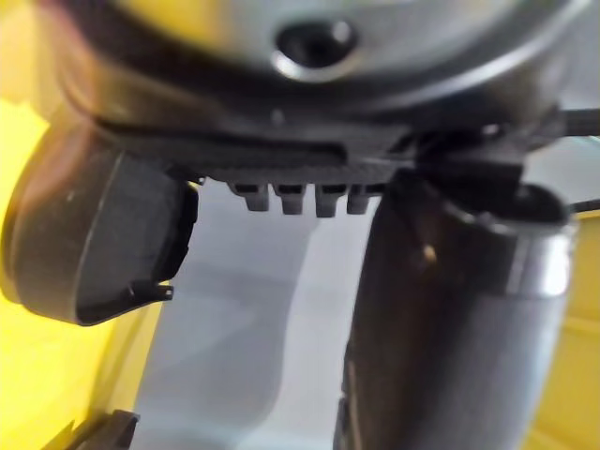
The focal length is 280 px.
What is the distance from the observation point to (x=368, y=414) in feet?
0.215

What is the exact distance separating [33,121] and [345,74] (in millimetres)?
169

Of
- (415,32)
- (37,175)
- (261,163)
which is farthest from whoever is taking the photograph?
(37,175)

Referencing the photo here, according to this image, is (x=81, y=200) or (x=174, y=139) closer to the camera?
(x=174, y=139)

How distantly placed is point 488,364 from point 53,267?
19.8cm

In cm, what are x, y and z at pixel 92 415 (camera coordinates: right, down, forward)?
(-20.5, 16.4, 26.0)

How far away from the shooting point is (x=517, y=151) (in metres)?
0.055

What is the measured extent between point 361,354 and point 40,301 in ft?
0.608

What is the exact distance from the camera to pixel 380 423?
63mm

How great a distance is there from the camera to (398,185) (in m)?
0.062

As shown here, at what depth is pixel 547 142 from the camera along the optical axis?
0.063 meters

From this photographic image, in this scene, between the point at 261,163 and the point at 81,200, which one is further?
the point at 81,200

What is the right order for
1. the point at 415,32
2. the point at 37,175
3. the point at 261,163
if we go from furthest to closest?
the point at 37,175 → the point at 261,163 → the point at 415,32

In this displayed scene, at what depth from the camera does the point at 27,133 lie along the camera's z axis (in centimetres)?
13.5

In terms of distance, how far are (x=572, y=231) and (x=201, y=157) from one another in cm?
7.3

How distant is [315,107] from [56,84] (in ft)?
0.563

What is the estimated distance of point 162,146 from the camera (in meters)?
0.060

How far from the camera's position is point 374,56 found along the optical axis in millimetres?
50

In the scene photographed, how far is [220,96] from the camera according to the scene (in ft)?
0.173

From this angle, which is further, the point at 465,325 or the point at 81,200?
the point at 81,200

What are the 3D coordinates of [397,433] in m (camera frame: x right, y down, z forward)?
(0.019, 0.042, 0.061)

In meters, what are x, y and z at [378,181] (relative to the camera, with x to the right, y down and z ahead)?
(0.018, -0.016, 0.076)
